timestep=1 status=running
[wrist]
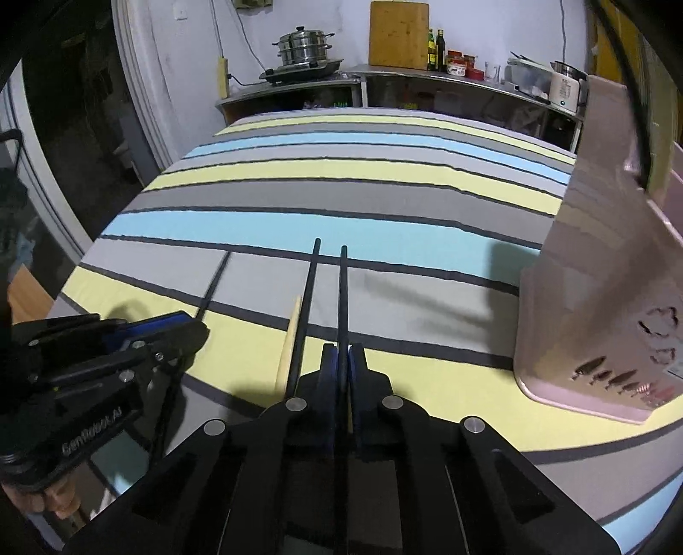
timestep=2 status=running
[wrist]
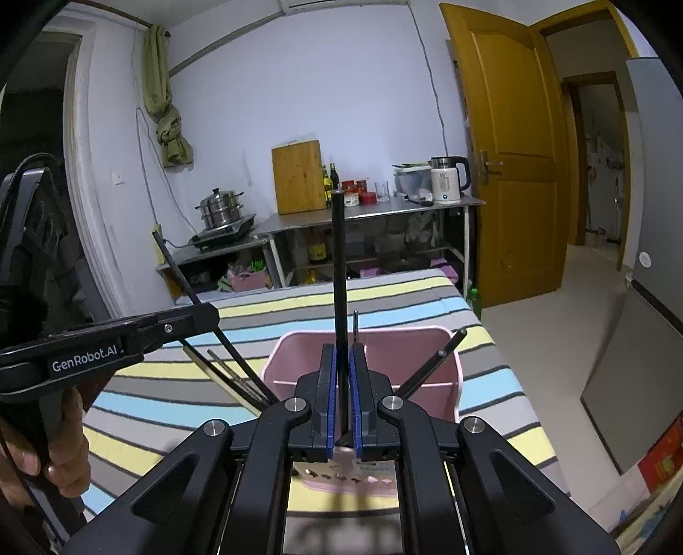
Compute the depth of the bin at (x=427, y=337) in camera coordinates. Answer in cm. Looking through the camera, the bin at (x=427, y=337) is about 20.7 centimetres away.
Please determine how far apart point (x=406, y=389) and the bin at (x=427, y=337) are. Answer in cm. In the real scene, point (x=406, y=389) and the bin at (x=427, y=337) are separated by 10.1 centimetres, point to point.
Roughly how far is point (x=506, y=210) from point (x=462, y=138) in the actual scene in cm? In the real scene, point (x=506, y=210) and point (x=462, y=138) are separated by 56.6 centimetres, point to point.
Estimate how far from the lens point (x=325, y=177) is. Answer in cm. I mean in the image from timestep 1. In camera coordinates, point (x=325, y=177) has a depth of 24.1 centimetres.
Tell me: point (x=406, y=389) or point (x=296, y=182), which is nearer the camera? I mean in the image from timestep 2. Comparing point (x=406, y=389) with point (x=296, y=182), the nearer to the camera is point (x=406, y=389).
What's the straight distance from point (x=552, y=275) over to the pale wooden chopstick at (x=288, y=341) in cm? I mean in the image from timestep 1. Going straight from point (x=552, y=275) to the pale wooden chopstick at (x=288, y=341) covers 14.4 centimetres.
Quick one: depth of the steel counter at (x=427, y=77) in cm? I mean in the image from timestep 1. The image puts the steel counter at (x=427, y=77) at a depth of 73.7 centimetres.
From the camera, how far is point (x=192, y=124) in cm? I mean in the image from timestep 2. The distance between the lens and point (x=192, y=124) is 131.5 centimetres.
